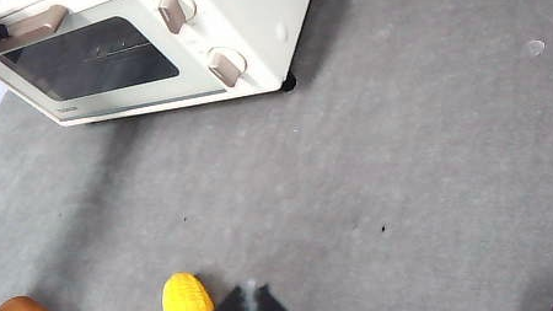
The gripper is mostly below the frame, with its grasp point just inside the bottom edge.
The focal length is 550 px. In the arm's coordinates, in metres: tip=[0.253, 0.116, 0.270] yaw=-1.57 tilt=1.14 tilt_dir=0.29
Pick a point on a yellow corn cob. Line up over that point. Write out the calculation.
Yellow corn cob: pixel (188, 306)
Where the gripper would land: below the picture
Gap right in the picture ≈ -0.196 m
Gap up in the picture ≈ 0.148 m
Picture right, in the arm's axes = (cos(yaw), sin(yaw)) = (cos(-1.57), sin(-1.57)) = (0.001, -1.000)
Picture up, in the arm's axes = (-sin(yaw), cos(yaw)) = (1.000, 0.001)
Move = gap right × picture right + gap up × picture up = -0.196 × (0.001, -1.000) + 0.148 × (1.000, 0.001) = (0.148, 0.196) m
New position = tip + move = (0.253, 0.116) + (0.148, 0.196) = (0.401, 0.312) m
Length of the move = √(0.148² + 0.196²) = 0.246 m
Already lined up (within 0.02 m)? 0.246 ≥ 0.02, so no
